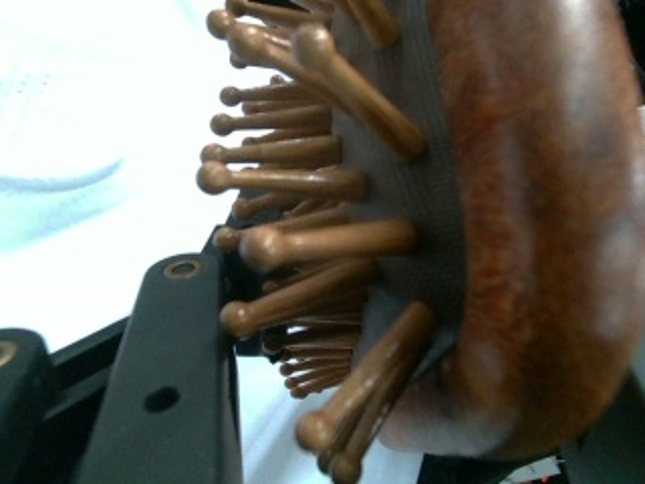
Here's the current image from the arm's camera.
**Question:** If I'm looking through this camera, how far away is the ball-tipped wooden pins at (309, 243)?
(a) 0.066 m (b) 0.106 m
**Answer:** (a)

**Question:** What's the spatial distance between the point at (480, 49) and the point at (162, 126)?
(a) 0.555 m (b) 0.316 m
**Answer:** (b)

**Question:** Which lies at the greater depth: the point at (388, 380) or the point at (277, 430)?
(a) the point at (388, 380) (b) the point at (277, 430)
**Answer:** (b)

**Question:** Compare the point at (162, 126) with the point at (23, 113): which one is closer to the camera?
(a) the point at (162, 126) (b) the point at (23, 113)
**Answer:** (b)

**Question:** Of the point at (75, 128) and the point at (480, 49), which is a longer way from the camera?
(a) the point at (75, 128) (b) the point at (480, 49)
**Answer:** (a)

